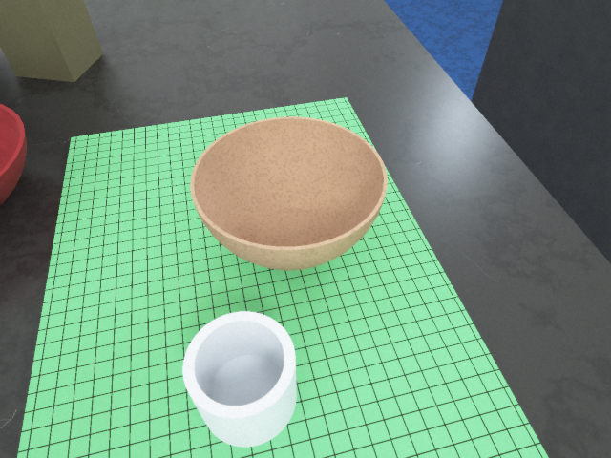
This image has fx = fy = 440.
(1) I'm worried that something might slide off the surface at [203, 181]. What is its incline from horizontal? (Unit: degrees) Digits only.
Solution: 77
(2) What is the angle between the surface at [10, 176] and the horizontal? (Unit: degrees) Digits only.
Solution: 67
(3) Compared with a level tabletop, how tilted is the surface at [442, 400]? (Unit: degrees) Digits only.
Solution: 0
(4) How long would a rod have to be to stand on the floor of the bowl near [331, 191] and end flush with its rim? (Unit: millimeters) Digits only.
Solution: 53
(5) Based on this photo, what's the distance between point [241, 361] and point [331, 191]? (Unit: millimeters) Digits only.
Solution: 128
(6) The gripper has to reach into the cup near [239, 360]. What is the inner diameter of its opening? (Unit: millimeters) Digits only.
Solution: 40
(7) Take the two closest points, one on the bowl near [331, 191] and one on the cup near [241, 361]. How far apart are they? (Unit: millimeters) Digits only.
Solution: 29
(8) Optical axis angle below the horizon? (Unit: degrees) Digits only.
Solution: 49
